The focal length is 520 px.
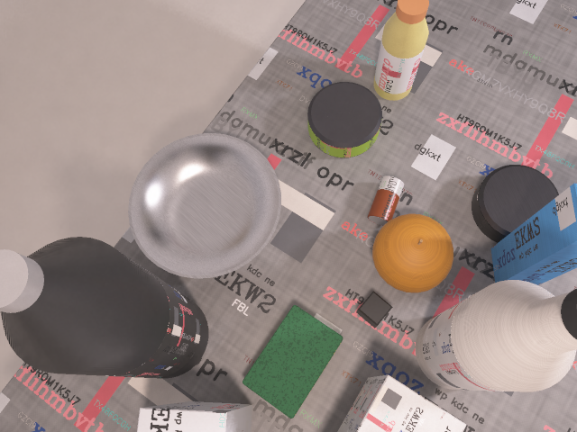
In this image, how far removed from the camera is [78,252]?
0.32 metres

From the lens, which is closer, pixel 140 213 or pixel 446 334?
pixel 446 334

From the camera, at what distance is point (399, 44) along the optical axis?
0.53 m

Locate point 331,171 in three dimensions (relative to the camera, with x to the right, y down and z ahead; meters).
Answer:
(0.050, -0.052, 0.603)

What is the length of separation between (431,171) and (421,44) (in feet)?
0.47

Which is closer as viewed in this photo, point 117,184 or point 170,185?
point 170,185

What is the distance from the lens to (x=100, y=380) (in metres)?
0.54

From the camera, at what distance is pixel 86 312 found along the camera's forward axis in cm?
29.9

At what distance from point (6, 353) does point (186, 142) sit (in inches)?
42.27

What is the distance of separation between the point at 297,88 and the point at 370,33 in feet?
0.40

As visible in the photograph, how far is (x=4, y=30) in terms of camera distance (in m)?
1.67

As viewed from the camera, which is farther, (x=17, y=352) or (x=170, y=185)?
(x=170, y=185)

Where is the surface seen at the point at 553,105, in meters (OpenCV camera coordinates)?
(0.314, -0.131, 0.615)

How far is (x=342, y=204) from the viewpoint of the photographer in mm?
590

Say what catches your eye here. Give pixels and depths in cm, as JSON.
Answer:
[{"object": "battery", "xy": [386, 200], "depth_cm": 56.1}, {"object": "bowl", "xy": [205, 205], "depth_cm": 59.3}, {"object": "bottle", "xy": [96, 313], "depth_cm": 30.5}, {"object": "can", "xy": [344, 119], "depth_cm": 58.4}]

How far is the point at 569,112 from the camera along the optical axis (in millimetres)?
611

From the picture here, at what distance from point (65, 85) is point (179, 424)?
1471 millimetres

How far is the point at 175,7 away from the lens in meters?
1.66
